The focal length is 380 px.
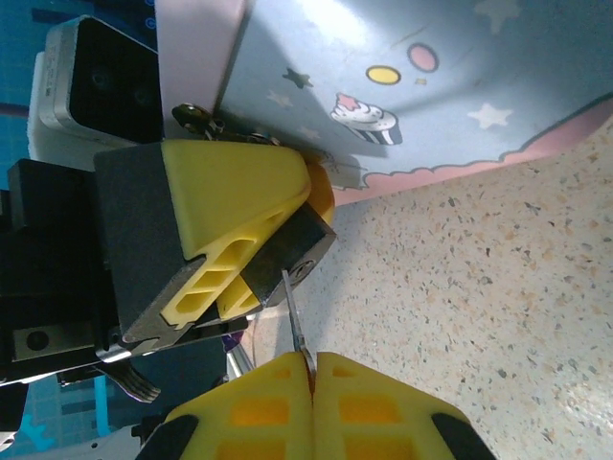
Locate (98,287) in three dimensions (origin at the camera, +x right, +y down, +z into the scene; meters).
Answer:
(-0.069, 0.018, 0.123)

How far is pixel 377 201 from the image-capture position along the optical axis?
0.229m

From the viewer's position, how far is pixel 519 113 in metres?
0.063

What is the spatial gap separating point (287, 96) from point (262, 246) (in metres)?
0.045

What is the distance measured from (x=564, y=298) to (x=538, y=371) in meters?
0.029

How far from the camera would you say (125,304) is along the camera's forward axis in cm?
10.4

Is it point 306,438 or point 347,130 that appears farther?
point 347,130

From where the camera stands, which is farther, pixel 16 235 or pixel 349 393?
pixel 16 235

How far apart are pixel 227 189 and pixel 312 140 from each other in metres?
0.027

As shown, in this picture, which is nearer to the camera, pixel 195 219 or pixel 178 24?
pixel 178 24

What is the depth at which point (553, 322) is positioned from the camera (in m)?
0.127

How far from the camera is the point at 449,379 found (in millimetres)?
174

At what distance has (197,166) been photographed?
0.329ft

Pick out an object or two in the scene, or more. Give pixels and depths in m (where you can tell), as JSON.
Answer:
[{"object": "padlock", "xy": [292, 251], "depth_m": 0.110}, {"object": "thin key", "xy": [296, 320]}, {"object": "desk", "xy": [479, 287], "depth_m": 0.157}]

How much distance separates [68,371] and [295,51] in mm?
149

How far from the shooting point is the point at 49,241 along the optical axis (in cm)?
11.8

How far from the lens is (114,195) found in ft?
0.363

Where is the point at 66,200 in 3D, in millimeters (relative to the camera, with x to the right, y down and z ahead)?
(-81, -11, 125)
